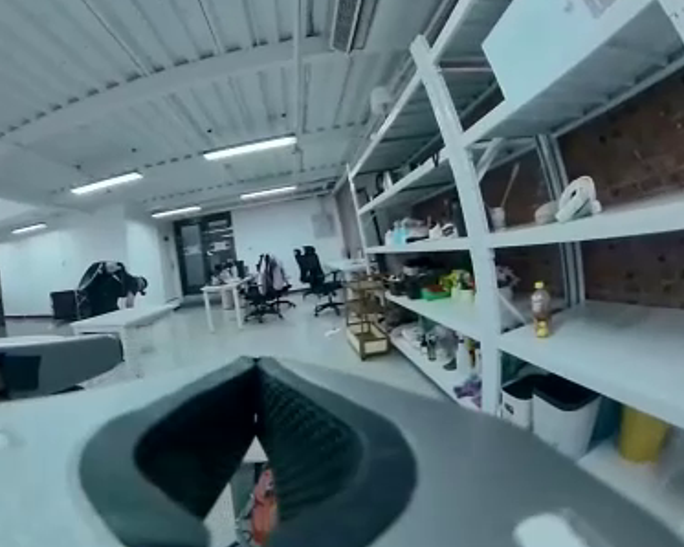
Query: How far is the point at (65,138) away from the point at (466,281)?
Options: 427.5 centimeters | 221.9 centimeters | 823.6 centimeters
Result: 427.5 centimeters
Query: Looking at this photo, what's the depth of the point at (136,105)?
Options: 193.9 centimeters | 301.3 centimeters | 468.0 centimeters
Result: 193.9 centimeters
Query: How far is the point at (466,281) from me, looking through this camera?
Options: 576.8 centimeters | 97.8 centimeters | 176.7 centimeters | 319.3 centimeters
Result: 176.7 centimeters
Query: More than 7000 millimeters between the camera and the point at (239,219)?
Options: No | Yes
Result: No
